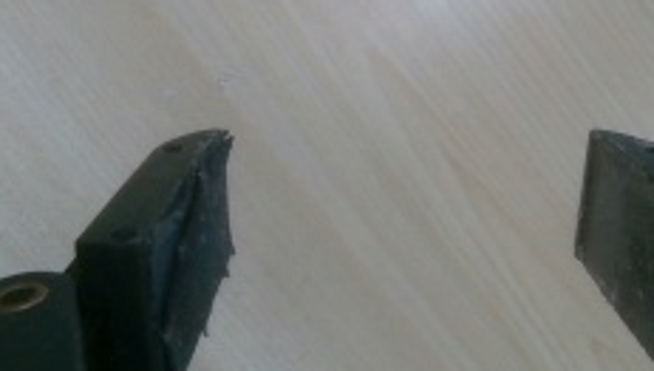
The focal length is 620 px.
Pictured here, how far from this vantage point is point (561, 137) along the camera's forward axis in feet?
0.943

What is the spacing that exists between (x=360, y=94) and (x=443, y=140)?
0.041 m

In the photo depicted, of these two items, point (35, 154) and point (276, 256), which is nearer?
point (35, 154)

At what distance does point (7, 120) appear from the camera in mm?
160

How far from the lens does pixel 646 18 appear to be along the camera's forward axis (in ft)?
1.234

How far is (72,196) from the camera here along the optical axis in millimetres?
163

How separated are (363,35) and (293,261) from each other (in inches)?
3.81

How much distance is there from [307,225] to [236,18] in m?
0.074

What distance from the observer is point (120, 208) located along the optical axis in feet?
0.249

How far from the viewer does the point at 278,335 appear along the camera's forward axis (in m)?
0.183

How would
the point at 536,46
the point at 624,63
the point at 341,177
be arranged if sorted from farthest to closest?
1. the point at 624,63
2. the point at 536,46
3. the point at 341,177

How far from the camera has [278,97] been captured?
20.7 cm

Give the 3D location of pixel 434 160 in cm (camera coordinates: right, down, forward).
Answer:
(4.2, -1.0, 23.8)

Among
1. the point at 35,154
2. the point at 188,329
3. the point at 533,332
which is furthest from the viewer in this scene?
the point at 533,332

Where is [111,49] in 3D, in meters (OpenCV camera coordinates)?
(-0.063, -0.040, 0.180)

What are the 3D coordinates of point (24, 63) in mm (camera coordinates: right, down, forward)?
(-82, -33, 166)

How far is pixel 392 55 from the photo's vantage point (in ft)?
0.795

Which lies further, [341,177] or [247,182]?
[341,177]

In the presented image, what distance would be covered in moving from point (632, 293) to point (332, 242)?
0.121 m

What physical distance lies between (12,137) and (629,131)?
29.3cm

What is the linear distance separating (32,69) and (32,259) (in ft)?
0.169

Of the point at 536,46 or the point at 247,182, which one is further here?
the point at 536,46

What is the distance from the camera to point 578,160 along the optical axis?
0.948 feet
